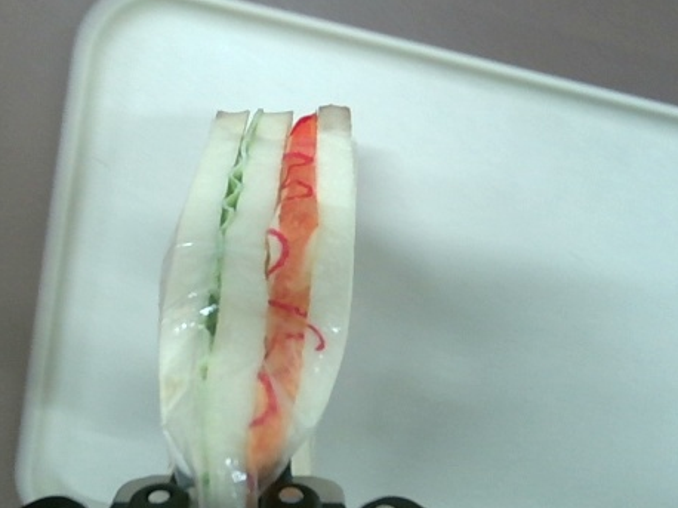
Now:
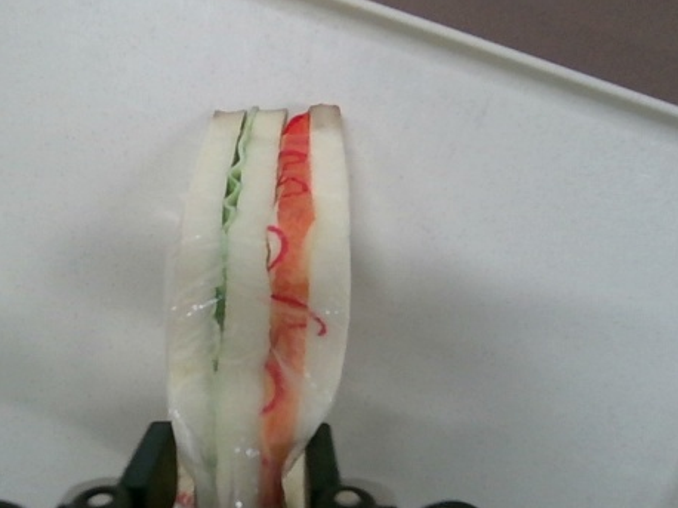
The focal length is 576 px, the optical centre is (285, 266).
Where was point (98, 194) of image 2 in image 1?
hidden
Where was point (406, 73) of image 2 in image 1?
[561, 127]
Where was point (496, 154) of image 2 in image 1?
[643, 191]
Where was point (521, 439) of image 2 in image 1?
[669, 435]
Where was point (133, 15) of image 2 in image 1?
[328, 96]
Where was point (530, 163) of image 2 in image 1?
[674, 197]
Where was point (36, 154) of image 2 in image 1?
hidden
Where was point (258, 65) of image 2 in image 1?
[433, 130]
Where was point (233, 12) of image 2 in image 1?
[411, 87]
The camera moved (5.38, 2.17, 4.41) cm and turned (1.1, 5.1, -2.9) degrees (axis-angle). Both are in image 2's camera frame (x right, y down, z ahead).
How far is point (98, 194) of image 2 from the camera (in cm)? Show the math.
Match in image 1: hidden, so can't triangulate
Estimated depth ~ 21.5 cm
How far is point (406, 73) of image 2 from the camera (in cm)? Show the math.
Match in image 1: (561, 127)
Lens distortion: small
Without the rotation = (561, 127) rotated by (-1.1, -5.1, 2.9) degrees = (505, 156)
Shift in x = 505 - 406 = 99 px
Pixels from centre = 505 - 285 = 220 px
Depth = (focal length * move right - pixels from centre * move ahead) / shift = (576 * 5.38 - 220 * 4.41) / 99 = (3098.88 - 970.2) / 99 = 2128.68 / 99 = 21.5 cm
